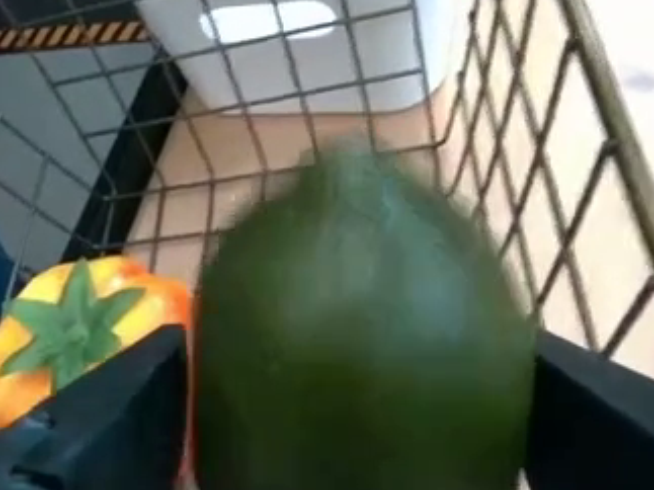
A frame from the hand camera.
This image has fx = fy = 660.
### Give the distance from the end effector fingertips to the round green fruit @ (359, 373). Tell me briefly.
Measured from the fingertips, the round green fruit @ (359, 373) is 33 mm away.

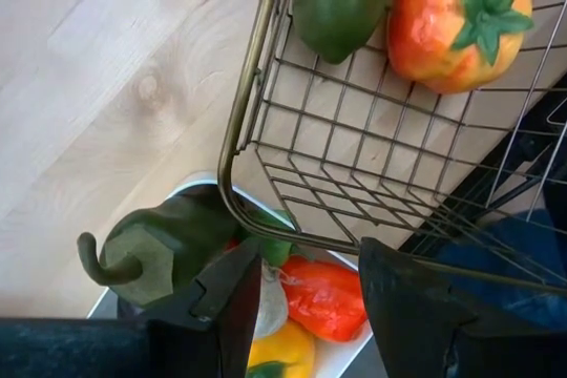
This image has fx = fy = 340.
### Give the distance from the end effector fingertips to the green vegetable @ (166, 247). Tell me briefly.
Measured from the fingertips, the green vegetable @ (166, 247) is 44 mm away.

